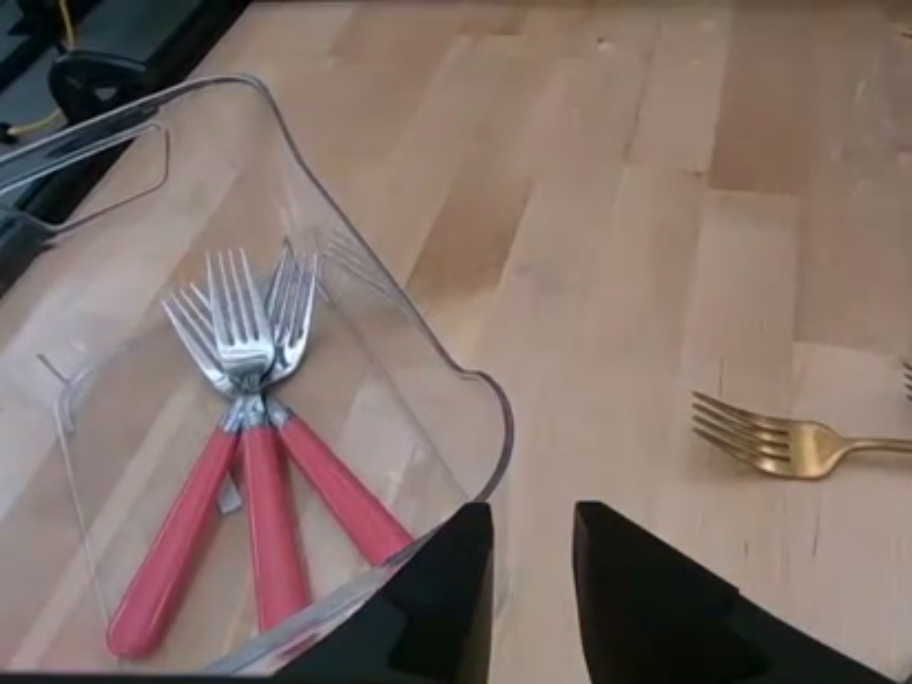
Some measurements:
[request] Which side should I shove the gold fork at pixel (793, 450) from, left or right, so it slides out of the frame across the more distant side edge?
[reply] right
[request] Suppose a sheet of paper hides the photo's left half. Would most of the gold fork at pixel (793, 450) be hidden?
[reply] no
